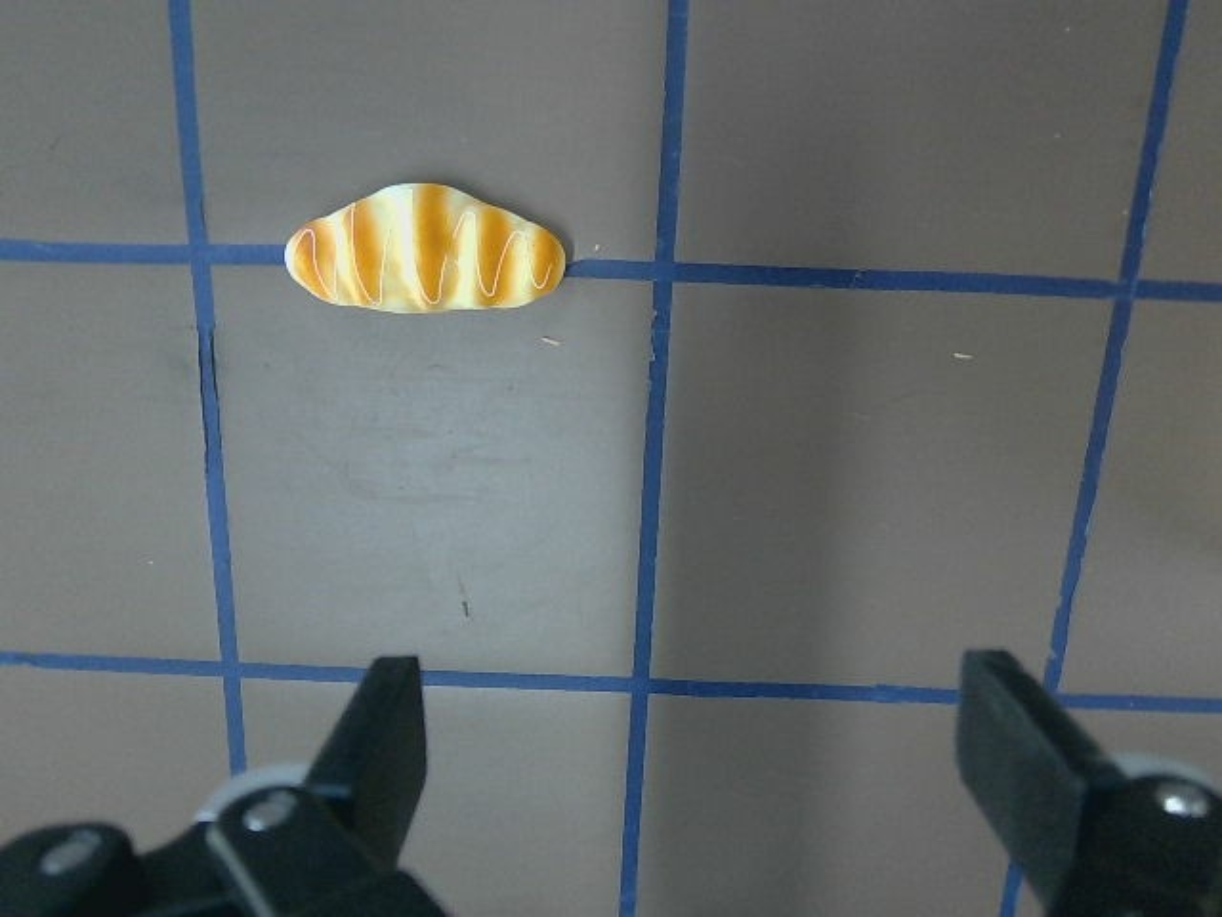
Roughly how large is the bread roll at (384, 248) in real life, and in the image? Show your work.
Real size ≈ 13.5 cm
Opposite edges: (285, 248), (564, 248)
Size in the image = 564 − 285 = 279 px
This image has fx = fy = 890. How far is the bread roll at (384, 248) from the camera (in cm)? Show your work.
Depth = focal length × real size / size in the image = 890 × 13.5 / 279 = 43.1 cm
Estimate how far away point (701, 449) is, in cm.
48.2
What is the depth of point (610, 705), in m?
0.524
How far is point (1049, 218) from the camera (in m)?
0.448
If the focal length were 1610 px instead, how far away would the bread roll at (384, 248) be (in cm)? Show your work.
Depth = focal length × real size / size in the image = 1610 × 13.5 / 279 = 77.9 cm
